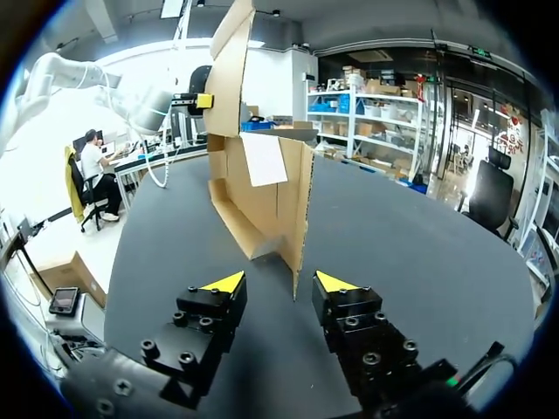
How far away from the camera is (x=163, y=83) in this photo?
35.4cm

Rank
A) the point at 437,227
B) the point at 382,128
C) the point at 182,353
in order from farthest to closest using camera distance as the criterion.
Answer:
1. the point at 382,128
2. the point at 437,227
3. the point at 182,353

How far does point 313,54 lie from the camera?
116.81 inches

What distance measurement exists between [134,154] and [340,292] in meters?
1.833

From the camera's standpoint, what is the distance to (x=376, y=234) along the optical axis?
10.14 inches

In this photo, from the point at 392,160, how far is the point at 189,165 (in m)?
2.773

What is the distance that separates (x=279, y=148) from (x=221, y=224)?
167 mm

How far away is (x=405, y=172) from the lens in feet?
7.064

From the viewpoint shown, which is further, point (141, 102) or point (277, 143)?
point (141, 102)

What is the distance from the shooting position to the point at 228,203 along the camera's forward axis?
1.138ft

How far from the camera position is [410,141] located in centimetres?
200.1

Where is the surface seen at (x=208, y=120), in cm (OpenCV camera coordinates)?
(-12.3, -14.9, 26.6)

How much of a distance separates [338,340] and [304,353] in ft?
0.253

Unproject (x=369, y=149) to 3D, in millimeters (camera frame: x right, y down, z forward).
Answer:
(1481, -1015, 2752)

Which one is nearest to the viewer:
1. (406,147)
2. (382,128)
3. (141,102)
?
(141,102)

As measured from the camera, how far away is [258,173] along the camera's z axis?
0.525 feet

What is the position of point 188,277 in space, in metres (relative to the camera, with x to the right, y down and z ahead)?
(-0.106, 0.077, 0.181)

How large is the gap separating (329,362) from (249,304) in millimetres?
92

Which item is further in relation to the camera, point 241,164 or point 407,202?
point 407,202

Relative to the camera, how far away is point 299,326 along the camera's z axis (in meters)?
0.136

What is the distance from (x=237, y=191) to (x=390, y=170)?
265.5 centimetres

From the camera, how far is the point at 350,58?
9.167ft

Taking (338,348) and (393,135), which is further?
(393,135)
